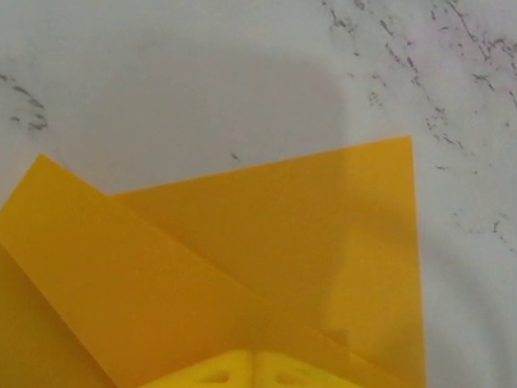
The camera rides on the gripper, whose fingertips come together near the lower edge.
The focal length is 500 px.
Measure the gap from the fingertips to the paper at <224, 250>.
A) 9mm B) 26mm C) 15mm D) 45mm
B
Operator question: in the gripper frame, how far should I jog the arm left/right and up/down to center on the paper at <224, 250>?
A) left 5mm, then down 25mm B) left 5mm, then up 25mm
B
